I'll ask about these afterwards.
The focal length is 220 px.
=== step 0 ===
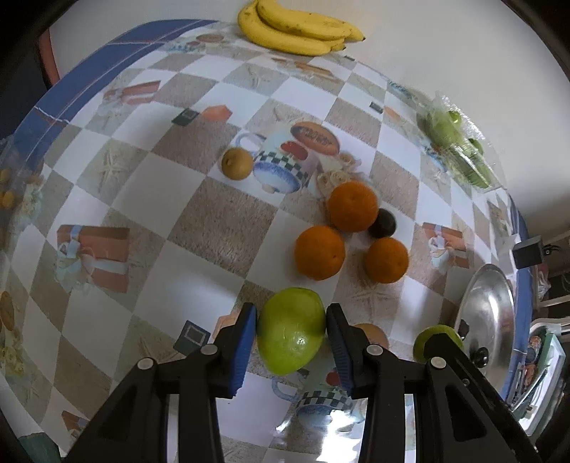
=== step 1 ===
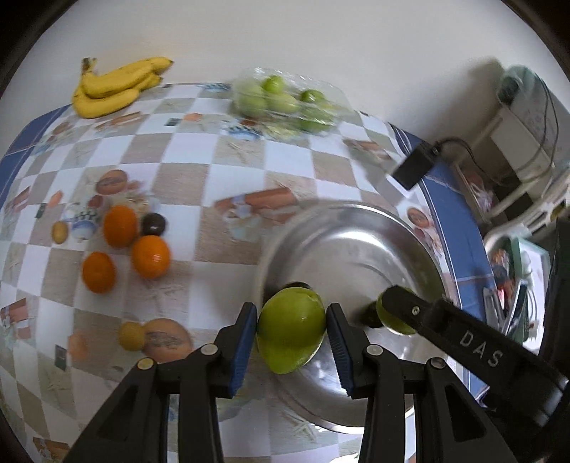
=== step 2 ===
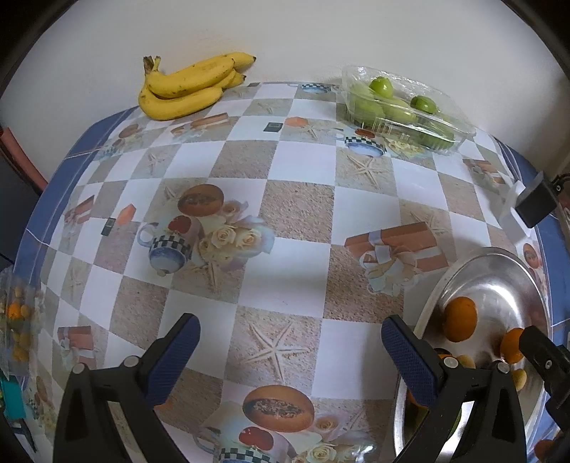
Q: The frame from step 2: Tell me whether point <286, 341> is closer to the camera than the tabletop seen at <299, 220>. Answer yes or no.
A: yes
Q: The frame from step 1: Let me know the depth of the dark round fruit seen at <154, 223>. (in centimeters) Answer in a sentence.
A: The dark round fruit seen at <154, 223> lies at roughly 18 cm from the camera.
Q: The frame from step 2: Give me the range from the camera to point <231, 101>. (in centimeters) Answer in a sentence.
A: Seen from the camera, point <231, 101> lies at a depth of 29 cm.
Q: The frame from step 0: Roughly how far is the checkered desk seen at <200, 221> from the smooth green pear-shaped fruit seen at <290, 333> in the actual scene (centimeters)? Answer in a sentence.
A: Measured in 3D, the distance from the checkered desk seen at <200, 221> to the smooth green pear-shaped fruit seen at <290, 333> is 10 cm.
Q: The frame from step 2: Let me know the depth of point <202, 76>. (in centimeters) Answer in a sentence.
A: Along the camera's viewing axis, point <202, 76> is 24 cm out.
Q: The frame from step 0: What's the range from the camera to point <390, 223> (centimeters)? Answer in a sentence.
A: By my estimate, point <390, 223> is 17 cm from the camera.
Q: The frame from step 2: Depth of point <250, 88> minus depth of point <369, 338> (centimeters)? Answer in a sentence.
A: The depth of point <250, 88> exceeds that of point <369, 338> by 16 cm.
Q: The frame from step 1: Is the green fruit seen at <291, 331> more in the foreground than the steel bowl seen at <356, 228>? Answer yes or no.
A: yes
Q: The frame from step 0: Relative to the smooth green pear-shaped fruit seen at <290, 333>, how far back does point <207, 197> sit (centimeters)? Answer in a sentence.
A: The depth of point <207, 197> exceeds that of the smooth green pear-shaped fruit seen at <290, 333> by 5 cm.
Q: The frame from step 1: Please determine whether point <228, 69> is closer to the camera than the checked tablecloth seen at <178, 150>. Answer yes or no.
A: no
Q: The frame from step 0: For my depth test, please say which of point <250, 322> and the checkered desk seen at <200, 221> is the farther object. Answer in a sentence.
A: Between point <250, 322> and the checkered desk seen at <200, 221>, the object deeper in the scene is the checkered desk seen at <200, 221>.
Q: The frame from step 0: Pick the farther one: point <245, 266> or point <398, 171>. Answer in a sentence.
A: Comparing how far point <245, 266> and point <398, 171> are from the camera, the farther is point <398, 171>.
